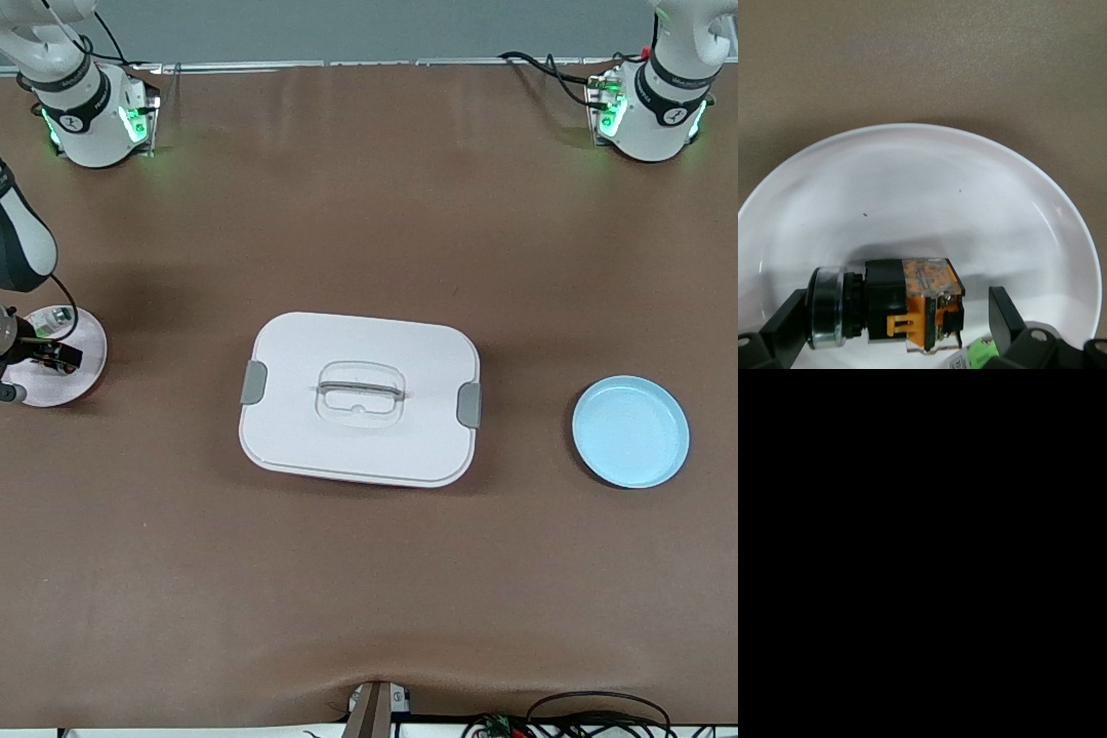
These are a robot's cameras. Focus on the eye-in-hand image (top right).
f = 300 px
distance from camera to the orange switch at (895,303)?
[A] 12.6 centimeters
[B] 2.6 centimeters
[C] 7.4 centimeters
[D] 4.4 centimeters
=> [A]
